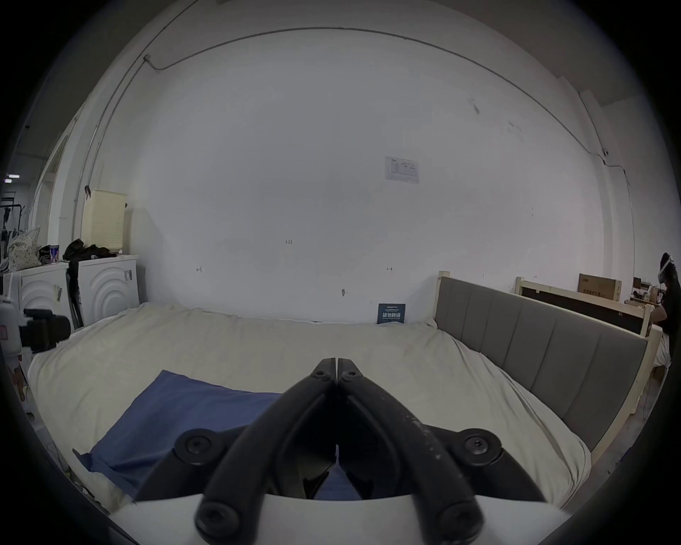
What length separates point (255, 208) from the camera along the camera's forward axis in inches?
44.72

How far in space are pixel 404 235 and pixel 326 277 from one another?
54.0 centimetres

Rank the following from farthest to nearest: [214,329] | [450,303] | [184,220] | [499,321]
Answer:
1. [184,220]
2. [450,303]
3. [214,329]
4. [499,321]

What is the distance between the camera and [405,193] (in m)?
1.16

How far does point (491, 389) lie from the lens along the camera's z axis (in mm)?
447

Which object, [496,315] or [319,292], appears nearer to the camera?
[496,315]

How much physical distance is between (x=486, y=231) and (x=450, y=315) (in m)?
0.76

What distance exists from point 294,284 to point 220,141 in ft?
3.82

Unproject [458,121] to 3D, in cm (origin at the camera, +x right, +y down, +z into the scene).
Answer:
(92.2, -118.7, 110.6)

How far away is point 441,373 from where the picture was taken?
605 millimetres

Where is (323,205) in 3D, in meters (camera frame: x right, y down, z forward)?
(-0.103, -0.403, 1.151)

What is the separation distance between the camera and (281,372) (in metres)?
0.61

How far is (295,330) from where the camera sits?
39.50 inches

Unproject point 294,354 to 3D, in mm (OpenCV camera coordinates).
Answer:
(-182, 323, 749)

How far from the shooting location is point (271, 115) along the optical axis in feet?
3.48

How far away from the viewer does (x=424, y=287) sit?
1224 millimetres

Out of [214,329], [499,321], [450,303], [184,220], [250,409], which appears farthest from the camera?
[184,220]

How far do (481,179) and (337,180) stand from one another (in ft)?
3.55

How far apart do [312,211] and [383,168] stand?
522 mm

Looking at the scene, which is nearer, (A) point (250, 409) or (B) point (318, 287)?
(A) point (250, 409)

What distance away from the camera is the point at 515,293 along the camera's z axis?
1.25 metres

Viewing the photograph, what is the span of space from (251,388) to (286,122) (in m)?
1.48

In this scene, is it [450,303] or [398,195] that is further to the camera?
[398,195]
